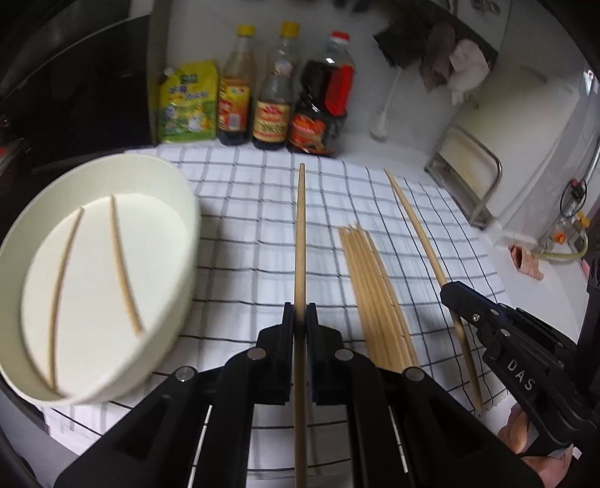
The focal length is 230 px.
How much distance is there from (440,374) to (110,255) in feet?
1.264

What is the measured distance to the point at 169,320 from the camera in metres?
0.131

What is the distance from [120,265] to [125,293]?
0.116ft

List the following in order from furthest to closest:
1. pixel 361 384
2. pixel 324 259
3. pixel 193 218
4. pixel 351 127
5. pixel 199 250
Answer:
pixel 351 127 > pixel 324 259 > pixel 199 250 > pixel 193 218 > pixel 361 384

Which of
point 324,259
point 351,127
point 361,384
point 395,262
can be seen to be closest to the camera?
point 361,384

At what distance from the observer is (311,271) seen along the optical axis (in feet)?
0.841

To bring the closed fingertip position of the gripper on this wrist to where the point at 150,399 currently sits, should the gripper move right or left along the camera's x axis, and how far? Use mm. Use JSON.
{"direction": "left", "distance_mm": 48}

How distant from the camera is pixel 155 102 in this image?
0.318 metres

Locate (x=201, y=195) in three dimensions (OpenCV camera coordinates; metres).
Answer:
(-0.139, -0.081, 0.301)

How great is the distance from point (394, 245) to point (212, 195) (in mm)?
271

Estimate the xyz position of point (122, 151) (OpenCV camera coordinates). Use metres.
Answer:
(-0.383, -0.218, 0.353)

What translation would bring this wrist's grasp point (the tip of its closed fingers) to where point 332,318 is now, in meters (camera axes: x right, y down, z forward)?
(0.033, 0.032, 0.093)

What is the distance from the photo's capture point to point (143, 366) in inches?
4.51

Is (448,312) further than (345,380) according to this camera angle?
Yes

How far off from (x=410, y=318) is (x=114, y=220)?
1.232 ft

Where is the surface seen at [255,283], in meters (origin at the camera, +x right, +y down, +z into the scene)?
(-0.045, 0.032, 0.233)

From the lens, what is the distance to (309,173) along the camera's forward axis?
36.9 centimetres

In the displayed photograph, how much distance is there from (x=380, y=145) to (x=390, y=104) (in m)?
0.109

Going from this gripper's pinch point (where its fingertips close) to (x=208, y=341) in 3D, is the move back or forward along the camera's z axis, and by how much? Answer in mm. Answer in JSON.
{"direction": "forward", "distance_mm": 53}

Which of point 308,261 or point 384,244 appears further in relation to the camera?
point 384,244

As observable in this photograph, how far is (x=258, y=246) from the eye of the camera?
264 millimetres

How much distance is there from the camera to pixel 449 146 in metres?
0.446

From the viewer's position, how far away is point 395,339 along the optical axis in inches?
8.54

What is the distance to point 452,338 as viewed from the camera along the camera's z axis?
0.230 m

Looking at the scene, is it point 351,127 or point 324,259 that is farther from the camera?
point 351,127

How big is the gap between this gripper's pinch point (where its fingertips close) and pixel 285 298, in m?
0.099

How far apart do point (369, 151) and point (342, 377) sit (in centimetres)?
53.4
